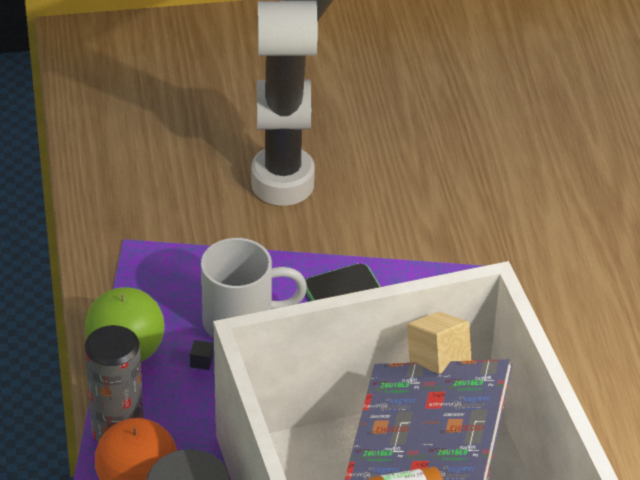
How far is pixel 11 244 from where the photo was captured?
3.668 metres

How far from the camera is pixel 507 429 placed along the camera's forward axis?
7.338ft

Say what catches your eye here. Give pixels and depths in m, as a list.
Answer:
- mug (241,281): 2.347 m
- can (113,377): 2.130 m

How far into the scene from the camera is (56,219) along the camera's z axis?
2.446m

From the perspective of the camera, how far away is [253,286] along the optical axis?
7.414 ft

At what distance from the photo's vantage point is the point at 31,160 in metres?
3.814

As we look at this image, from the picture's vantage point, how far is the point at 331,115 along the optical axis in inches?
101.50

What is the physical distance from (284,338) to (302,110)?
34.1 cm

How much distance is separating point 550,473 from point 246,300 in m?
0.369

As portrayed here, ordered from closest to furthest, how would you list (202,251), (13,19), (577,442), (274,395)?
(577,442) → (274,395) → (202,251) → (13,19)

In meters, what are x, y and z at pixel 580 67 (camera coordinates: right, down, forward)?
(0.313, -0.207, 2.648)

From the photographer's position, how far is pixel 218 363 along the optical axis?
2.126 m

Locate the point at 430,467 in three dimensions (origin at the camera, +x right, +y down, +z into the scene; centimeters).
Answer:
(10.0, 20.7, 200.5)

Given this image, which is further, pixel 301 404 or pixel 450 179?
pixel 450 179

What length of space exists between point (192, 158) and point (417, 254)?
0.964ft

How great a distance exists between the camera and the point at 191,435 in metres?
2.227

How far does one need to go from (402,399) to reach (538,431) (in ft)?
0.456
